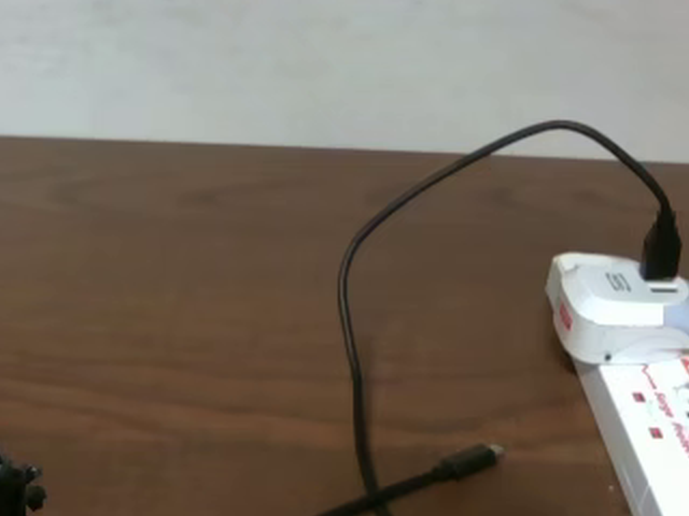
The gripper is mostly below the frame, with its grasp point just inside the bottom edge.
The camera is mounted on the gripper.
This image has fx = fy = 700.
Prompt: Am I to the right of the black plug @ (662, 252), meaning I should slide left? (yes/no)
Response: no

Prompt: What's the depth of the black plug @ (662, 252) in this frame?
Response: 13.3 inches

